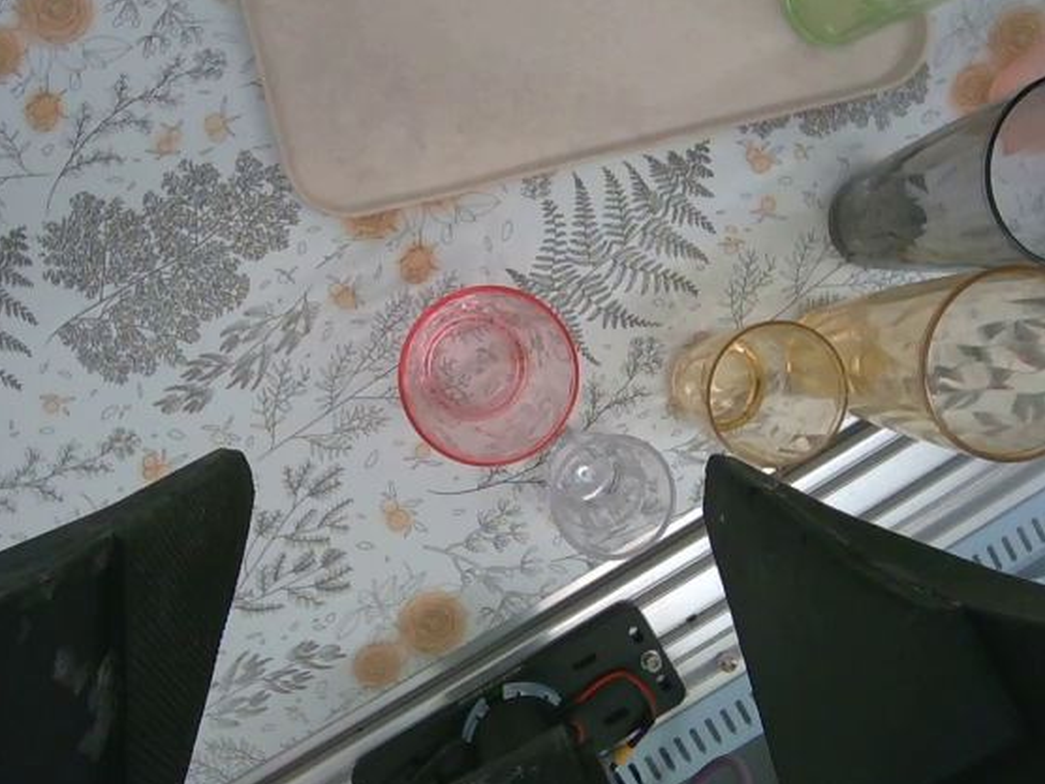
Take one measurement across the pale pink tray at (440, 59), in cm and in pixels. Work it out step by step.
Real size ≈ 38.1 cm
Edge pixels: (262, 68), (916, 68)
Apparent size = 916 − 262 = 654 px
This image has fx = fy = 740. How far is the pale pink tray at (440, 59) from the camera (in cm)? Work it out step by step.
Depth = focal length × real size ÷ apparent size = 740 × 38.1 ÷ 654 = 43.1 cm
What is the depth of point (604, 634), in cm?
43.6
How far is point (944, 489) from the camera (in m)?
0.46
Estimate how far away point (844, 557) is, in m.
0.09
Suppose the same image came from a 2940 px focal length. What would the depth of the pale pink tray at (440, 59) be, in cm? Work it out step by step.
Depth = focal length × real size ÷ apparent size = 2940 × 38.1 ÷ 654 = 171.3 cm
